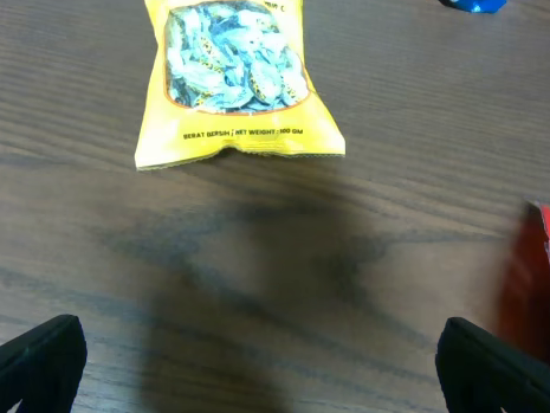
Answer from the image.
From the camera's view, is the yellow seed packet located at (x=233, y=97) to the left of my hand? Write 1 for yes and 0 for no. 1
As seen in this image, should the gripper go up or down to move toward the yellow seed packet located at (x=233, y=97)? up
